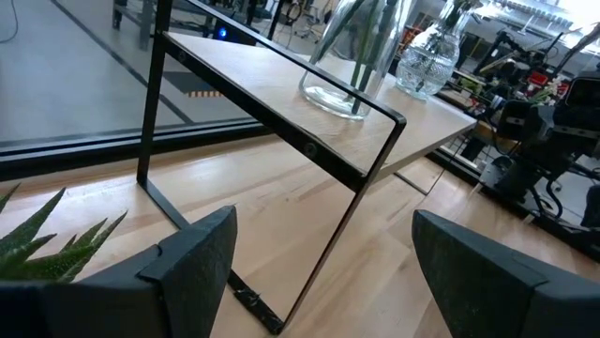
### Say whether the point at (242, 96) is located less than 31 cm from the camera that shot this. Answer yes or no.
Yes

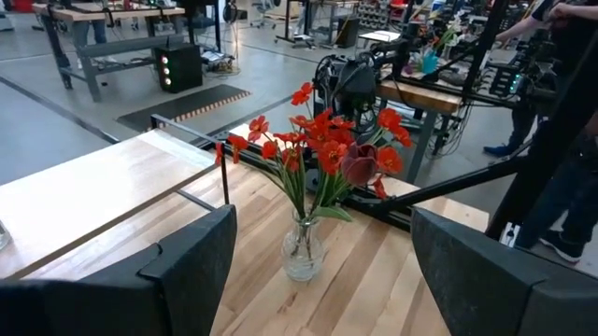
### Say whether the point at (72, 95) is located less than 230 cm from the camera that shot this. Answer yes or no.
No

